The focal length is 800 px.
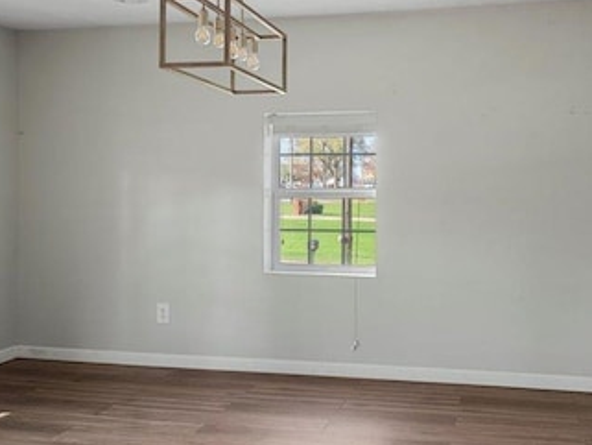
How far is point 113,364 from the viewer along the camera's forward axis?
5.81 meters

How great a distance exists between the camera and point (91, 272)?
19.3 ft

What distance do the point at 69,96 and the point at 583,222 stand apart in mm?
3692

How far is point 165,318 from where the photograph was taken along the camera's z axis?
5744 mm

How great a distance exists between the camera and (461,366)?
5.26 meters

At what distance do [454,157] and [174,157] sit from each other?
1958 mm

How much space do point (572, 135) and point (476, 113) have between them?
1.99ft

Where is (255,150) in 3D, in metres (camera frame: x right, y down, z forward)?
(-0.28, -0.50, 5.55)

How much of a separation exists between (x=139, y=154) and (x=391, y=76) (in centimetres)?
189

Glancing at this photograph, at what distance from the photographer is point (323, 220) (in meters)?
5.61

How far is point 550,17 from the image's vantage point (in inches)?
199

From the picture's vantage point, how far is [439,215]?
207 inches

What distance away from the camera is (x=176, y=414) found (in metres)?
4.54

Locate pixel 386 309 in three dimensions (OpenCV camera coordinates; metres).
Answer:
(0.60, 0.58, 5.37)

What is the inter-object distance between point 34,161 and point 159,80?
1.16 metres

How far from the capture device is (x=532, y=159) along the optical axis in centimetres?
510

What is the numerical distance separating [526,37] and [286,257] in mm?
2170

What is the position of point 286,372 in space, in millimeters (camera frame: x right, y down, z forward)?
(-64, 1024, 5534)
